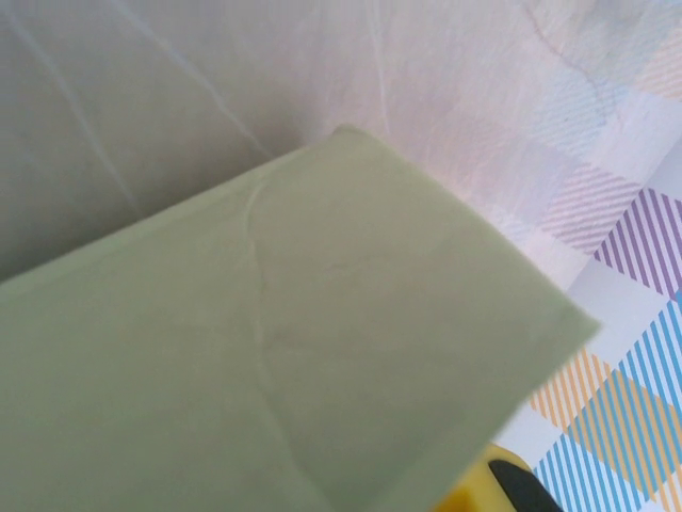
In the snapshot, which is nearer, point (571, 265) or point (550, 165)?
point (550, 165)

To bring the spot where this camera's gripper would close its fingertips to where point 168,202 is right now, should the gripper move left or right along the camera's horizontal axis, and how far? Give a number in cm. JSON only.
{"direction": "left", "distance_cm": 2.1}

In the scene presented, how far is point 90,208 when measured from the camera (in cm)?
4.2

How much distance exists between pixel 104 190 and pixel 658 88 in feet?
0.799

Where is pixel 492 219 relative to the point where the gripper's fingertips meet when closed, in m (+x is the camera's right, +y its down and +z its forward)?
(0.048, -0.047, 0.040)

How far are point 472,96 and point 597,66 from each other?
0.069m

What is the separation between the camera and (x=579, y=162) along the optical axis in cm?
17.0

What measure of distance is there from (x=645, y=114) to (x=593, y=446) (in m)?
0.360

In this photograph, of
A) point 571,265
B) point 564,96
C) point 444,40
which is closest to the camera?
point 444,40

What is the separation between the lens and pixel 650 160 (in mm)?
318

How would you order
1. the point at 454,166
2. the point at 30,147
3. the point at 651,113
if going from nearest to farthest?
the point at 30,147, the point at 454,166, the point at 651,113

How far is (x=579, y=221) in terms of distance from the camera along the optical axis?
0.800 feet

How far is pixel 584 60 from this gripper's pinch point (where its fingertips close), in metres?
0.113

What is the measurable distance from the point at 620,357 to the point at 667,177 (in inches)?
7.35

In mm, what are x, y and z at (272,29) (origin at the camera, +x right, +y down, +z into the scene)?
(-7, -25, 45)

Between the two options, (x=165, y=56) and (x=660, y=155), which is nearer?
(x=165, y=56)

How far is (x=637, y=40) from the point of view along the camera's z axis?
136 millimetres

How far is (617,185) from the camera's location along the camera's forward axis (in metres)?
0.274

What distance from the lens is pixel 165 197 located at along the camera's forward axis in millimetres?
48

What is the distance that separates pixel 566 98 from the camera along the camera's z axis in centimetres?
11.9

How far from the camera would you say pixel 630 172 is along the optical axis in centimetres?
28.2

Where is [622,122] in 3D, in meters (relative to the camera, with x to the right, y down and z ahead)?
(0.128, -0.060, 0.185)

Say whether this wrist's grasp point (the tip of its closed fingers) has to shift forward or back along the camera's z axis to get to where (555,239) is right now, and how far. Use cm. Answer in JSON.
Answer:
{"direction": "forward", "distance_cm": 13.2}

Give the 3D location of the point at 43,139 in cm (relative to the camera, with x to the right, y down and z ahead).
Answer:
(-2.5, -1.0, 3.6)

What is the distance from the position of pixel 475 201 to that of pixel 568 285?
0.332m

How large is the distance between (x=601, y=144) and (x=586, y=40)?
0.090 meters

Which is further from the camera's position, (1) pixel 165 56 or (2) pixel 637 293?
(2) pixel 637 293
